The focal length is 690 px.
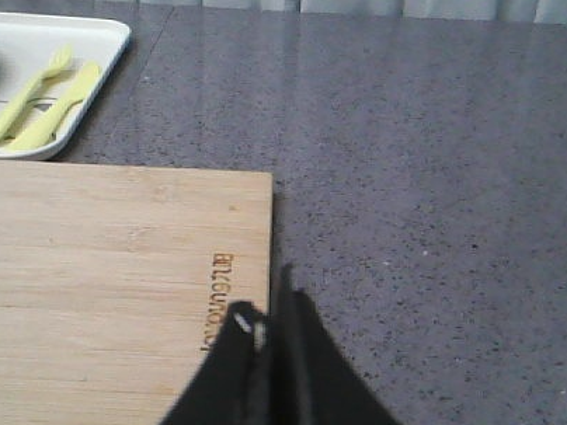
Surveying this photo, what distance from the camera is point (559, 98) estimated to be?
59.2 centimetres

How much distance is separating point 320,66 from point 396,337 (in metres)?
0.341

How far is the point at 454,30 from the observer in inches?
28.39

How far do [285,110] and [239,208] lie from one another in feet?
0.561

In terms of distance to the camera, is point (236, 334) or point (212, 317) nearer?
point (236, 334)

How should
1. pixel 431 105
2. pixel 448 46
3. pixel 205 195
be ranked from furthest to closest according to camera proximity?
pixel 448 46 → pixel 431 105 → pixel 205 195

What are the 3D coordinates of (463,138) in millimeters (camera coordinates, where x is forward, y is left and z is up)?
(521, -135, 56)

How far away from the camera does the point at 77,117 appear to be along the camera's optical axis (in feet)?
1.591

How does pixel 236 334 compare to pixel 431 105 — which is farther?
pixel 431 105

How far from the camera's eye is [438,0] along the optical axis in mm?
735

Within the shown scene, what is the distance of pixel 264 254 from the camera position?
36.2 cm

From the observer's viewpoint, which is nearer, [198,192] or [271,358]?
[271,358]

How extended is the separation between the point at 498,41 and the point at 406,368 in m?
0.474

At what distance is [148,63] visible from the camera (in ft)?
1.990

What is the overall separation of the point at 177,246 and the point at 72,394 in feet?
0.339

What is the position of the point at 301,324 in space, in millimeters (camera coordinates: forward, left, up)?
(102, -2, -16)

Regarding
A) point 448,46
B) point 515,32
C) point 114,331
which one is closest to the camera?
point 114,331

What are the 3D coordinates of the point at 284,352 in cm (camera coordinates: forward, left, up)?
(9.5, 0.0, -1.9)

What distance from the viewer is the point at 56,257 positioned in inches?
13.77

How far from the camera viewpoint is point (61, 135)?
0.460 metres

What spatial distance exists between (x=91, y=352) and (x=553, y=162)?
0.351 metres

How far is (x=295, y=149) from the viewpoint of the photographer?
491 millimetres

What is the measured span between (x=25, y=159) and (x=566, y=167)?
1.202 feet
